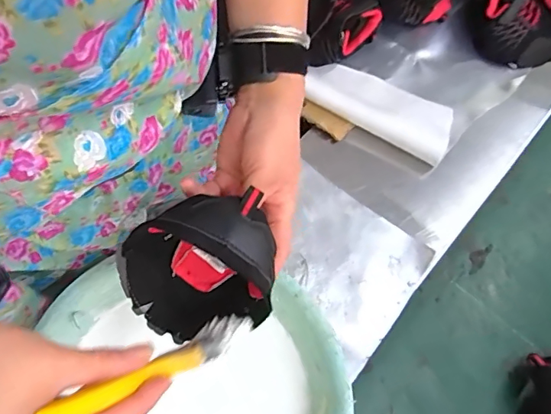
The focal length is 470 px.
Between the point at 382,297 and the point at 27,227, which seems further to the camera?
the point at 382,297

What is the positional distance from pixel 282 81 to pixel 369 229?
31.0cm

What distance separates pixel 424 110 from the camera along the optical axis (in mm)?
693

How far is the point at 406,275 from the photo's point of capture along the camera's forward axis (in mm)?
615

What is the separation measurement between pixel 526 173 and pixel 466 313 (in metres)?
0.234

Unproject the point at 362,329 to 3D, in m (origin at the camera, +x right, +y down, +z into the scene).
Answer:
(0.104, 0.151, 0.584)

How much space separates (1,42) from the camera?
16.3 cm

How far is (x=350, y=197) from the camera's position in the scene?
2.108 feet

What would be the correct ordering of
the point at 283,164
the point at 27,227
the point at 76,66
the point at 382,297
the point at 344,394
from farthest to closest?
the point at 382,297
the point at 344,394
the point at 283,164
the point at 27,227
the point at 76,66

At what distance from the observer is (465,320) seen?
623 mm

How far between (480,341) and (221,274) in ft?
1.306

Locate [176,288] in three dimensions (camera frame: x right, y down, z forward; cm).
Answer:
(-8.6, 7.1, 39.5)

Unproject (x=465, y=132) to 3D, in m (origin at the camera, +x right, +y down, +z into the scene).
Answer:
(0.260, -0.100, 0.720)

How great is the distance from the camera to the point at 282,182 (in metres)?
0.377

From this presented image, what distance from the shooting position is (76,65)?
196mm

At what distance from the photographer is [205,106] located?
15.61 inches

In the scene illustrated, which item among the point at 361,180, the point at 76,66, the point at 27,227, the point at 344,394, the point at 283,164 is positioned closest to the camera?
the point at 76,66

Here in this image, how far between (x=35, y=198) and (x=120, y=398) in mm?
129

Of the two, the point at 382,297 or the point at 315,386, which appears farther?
the point at 382,297

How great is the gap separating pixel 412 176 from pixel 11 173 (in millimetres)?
556

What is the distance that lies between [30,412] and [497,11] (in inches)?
29.35

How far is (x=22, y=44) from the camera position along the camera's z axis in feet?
0.555

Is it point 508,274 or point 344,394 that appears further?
point 508,274
